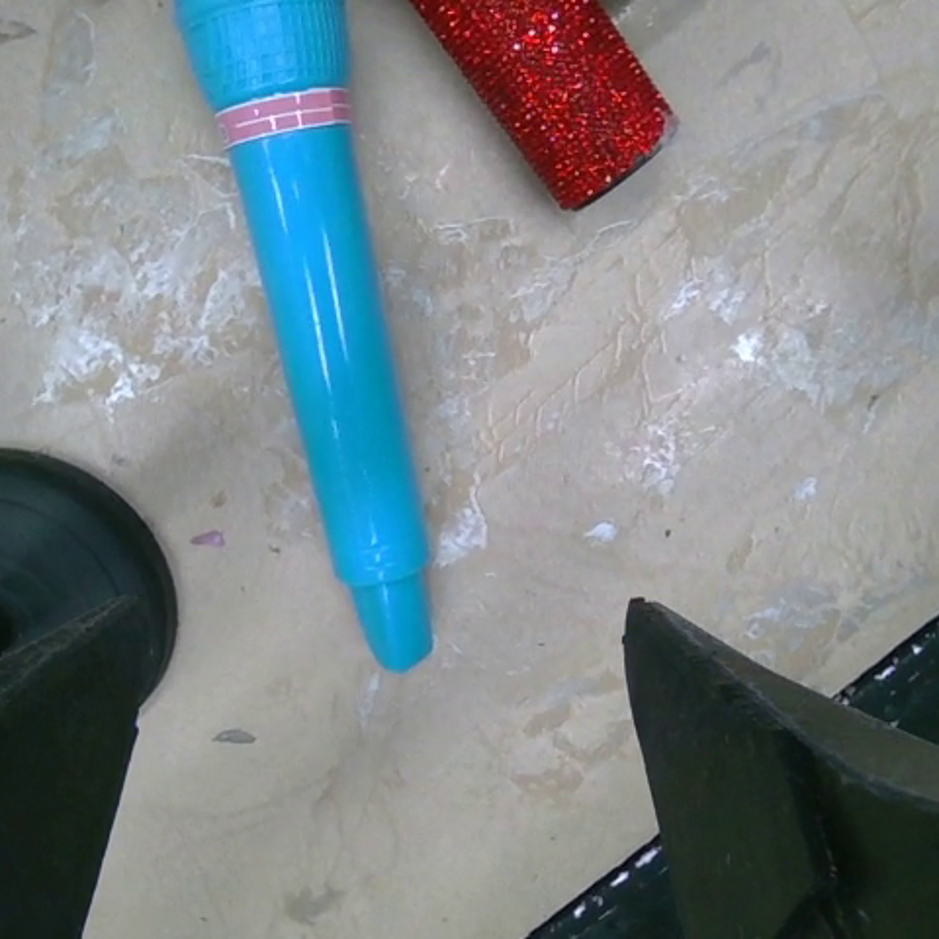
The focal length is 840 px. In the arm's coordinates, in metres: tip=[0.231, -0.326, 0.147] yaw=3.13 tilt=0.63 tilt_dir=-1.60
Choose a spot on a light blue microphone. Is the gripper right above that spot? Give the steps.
Light blue microphone: at (265, 44)
Where the gripper would land: (397, 483)
Offset right in the image ≈ -0.032 m
Offset up in the image ≈ 0.115 m
Image right, in the arm's axes = (cos(yaw), sin(yaw)) = (cos(3.13), sin(3.13)) = (-1.000, 0.012)
Image up, in the arm's axes = (-sin(yaw), cos(yaw)) = (-0.012, -1.000)
Move = offset right · image right + offset up · image up = -0.032 · (-1.000, 0.012) + 0.115 · (-0.012, -1.000) = (0.031, -0.115) m
New position = tip + move = (0.231, -0.326) + (0.031, -0.115) = (0.262, -0.441) m
Distance to move = √(0.031² + (-0.115)²) = 0.119 m
Lined up (within 0.02 m)? 0.119 ≥ 0.02, so no
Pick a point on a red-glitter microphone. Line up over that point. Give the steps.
Red-glitter microphone: at (542, 53)
Where the gripper would land: (397, 483)
Offset right in the image ≈ 0.038 m
Offset up in the image ≈ 0.115 m
Image right, in the arm's axes = (cos(yaw), sin(yaw)) = (cos(3.13), sin(3.13)) = (-1.000, 0.012)
Image up, in the arm's axes = (-sin(yaw), cos(yaw)) = (-0.012, -1.000)
Move = offset right · image right + offset up · image up = 0.038 · (-1.000, 0.012) + 0.115 · (-0.012, -1.000) = (-0.039, -0.115) m
New position = tip + move = (0.231, -0.326) + (-0.039, -0.115) = (0.192, -0.441) m
Distance to move = √((-0.039)² + (-0.115)²) = 0.121 m
Lined up before the move (within 0.02 m)? 0.121 ≥ 0.02, so no
